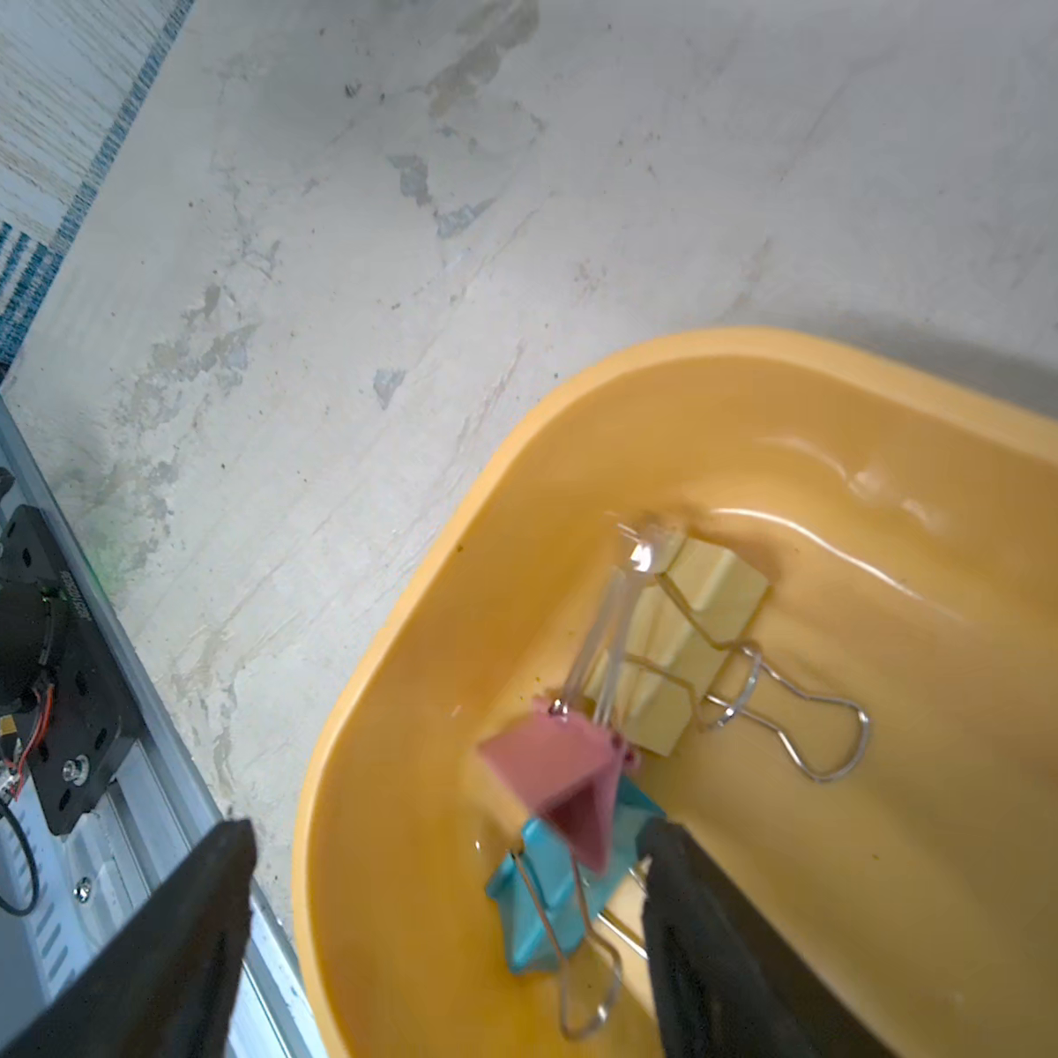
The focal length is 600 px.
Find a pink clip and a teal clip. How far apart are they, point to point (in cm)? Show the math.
Pink clip: pixel (554, 765), depth ≈ 14.8 cm
Teal clip: pixel (525, 924), depth ≈ 15.3 cm
Gap in the image plane ≈ 4.1 cm
Depth gap = 15.3 - 14.8 = 0.5 cm
Straight-line distance = sqrt(gap in the image plane^2 + depth gap^2) = sqrt(4.1^2 + 0.5^2) = 4.1 cm
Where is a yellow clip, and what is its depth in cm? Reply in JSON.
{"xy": [704, 622], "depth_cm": 15.2}
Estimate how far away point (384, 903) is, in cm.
14.9
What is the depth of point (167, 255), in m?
0.380
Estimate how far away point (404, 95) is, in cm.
28.7
